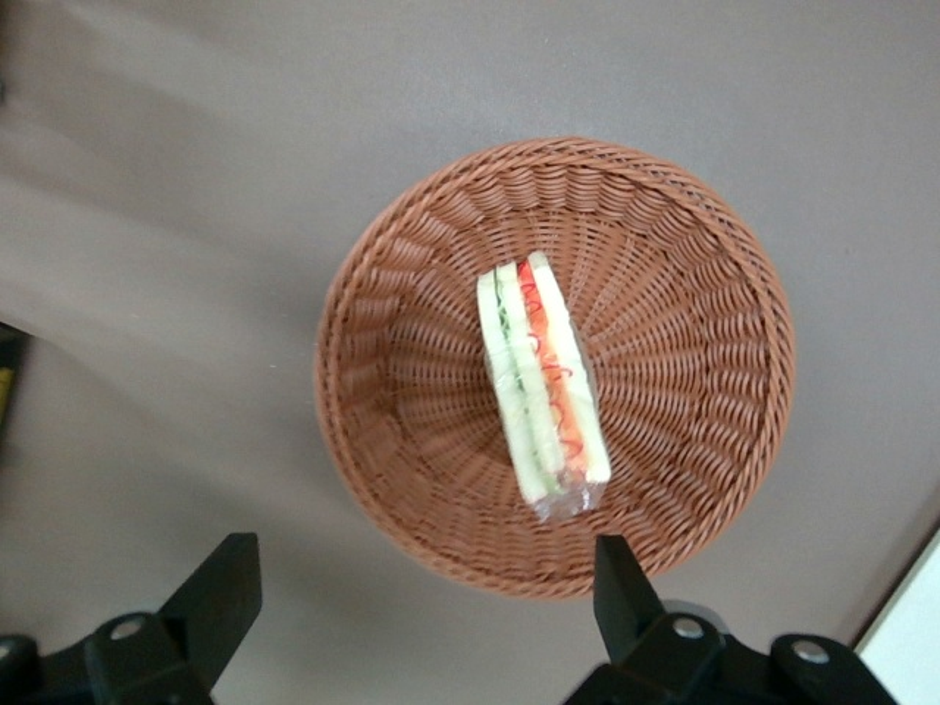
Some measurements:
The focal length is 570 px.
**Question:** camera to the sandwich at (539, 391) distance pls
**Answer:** 30.4 centimetres

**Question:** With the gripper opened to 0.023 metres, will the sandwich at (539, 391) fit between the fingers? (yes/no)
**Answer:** no

